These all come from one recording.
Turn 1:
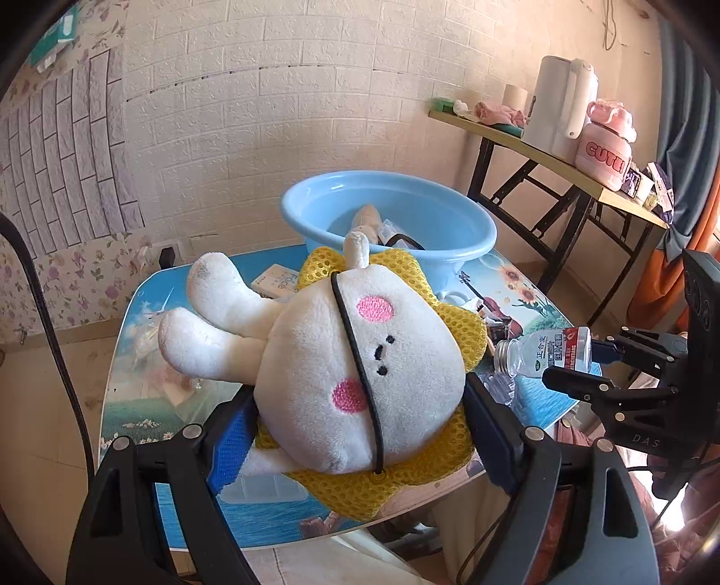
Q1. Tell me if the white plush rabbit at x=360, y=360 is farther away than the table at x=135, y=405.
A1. no

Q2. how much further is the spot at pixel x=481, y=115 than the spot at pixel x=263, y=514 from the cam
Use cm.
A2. 41.2cm

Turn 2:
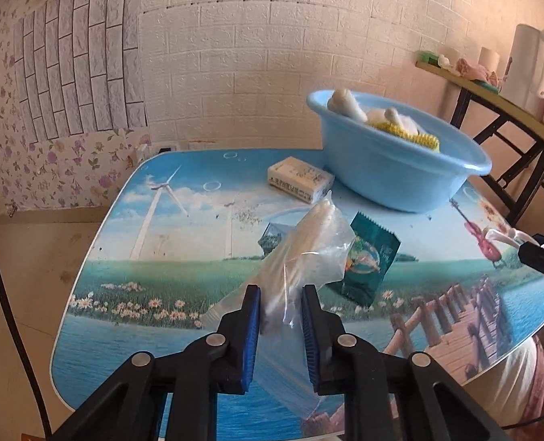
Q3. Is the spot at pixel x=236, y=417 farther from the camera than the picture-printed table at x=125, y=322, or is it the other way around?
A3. the picture-printed table at x=125, y=322

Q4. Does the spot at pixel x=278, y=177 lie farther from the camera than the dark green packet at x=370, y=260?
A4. yes

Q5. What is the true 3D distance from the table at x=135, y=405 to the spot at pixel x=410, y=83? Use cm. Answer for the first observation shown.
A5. 89.8cm

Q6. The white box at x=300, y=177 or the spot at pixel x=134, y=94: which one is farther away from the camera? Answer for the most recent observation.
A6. the spot at pixel x=134, y=94

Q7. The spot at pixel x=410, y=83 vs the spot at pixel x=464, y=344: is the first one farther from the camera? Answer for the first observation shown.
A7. yes

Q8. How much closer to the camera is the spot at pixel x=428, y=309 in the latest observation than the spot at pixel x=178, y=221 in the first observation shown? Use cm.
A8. 49.8cm

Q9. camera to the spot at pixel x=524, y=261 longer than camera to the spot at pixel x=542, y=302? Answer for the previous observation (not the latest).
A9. yes

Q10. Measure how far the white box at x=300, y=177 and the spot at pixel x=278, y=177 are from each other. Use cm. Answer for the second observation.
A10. 2.6cm

